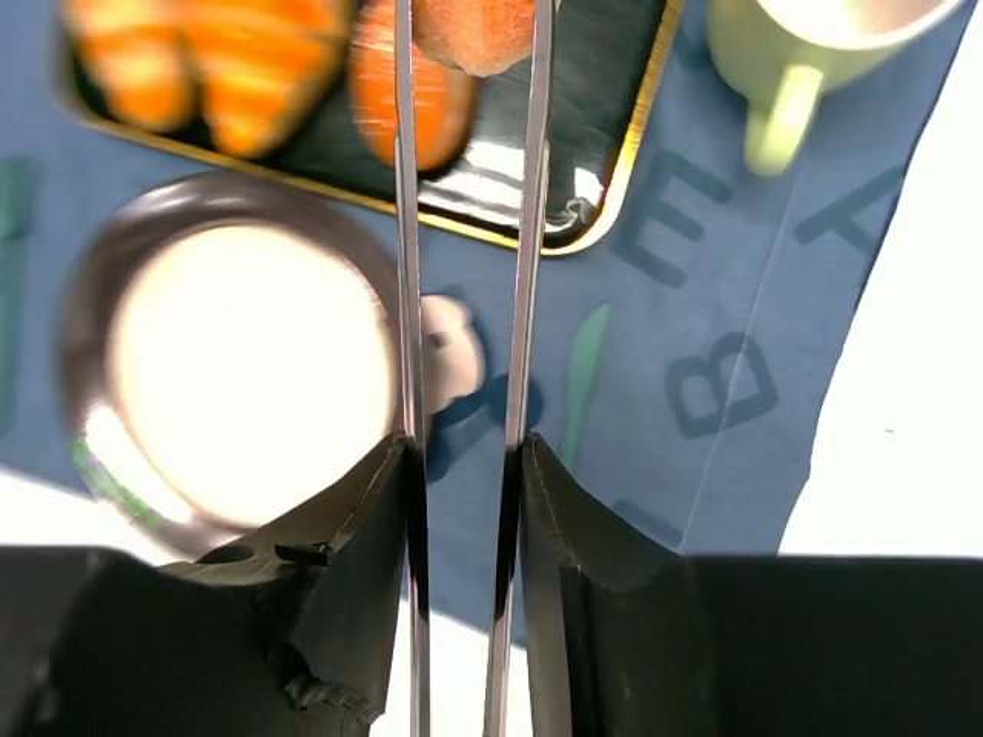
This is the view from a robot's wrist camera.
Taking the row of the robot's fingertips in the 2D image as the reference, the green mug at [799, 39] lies above it.
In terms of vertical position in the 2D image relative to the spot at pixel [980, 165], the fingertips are further down.
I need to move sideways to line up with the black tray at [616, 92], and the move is 6.7 cm right.
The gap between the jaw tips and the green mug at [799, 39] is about 17.9 cm.
